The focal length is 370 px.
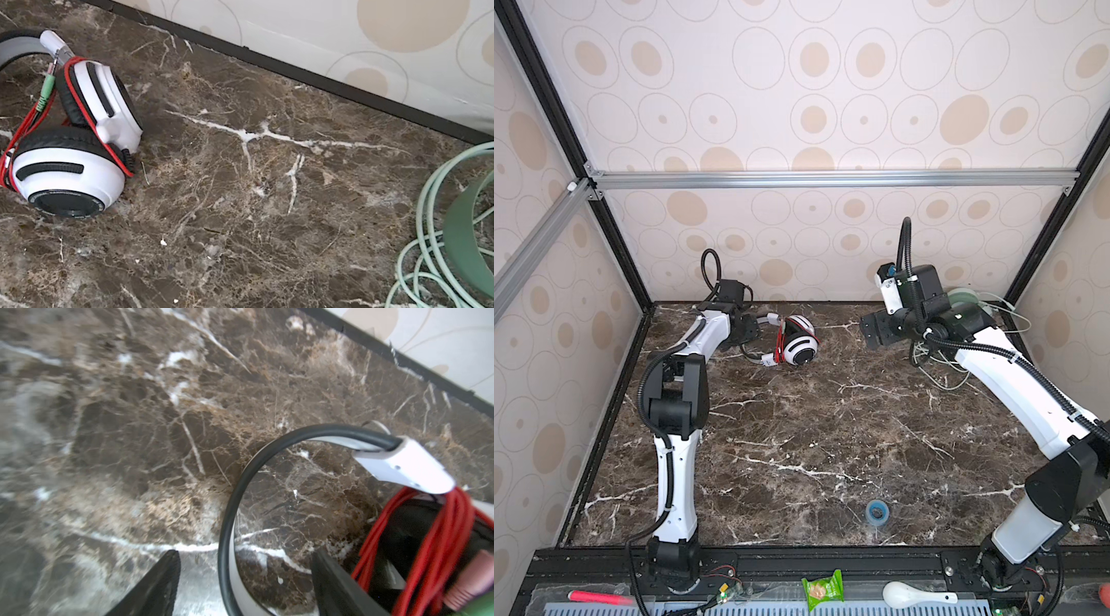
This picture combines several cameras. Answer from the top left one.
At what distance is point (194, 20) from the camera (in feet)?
1.68

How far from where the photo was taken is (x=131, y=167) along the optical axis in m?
0.35

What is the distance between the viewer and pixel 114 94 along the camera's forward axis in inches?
13.46

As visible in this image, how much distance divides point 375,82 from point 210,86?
8.33 inches

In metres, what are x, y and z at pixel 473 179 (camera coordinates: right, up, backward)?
(0.258, -0.028, -0.448)

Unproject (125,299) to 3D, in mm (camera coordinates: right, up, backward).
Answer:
(-120, -134, -346)

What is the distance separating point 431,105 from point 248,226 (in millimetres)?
282

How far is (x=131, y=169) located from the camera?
35.2cm

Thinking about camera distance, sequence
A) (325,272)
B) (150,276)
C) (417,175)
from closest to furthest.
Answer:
(150,276) → (325,272) → (417,175)

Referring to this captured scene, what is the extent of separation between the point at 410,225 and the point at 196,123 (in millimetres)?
260

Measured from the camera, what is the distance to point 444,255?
40.4 centimetres

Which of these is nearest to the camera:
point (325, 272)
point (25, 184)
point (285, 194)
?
point (25, 184)

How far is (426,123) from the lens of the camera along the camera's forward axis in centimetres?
48.3

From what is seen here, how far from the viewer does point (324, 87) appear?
486 millimetres

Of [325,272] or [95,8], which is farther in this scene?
[95,8]

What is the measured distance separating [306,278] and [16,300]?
0.29m

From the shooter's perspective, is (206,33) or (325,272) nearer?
(325,272)

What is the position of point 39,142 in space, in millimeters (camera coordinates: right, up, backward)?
(-175, 9, -299)

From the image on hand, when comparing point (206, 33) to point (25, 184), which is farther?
point (206, 33)

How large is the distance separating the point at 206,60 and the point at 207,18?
65mm

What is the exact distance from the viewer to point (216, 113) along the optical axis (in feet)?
1.46

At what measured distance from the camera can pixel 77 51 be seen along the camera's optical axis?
0.46 meters

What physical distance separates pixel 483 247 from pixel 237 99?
31.1 centimetres
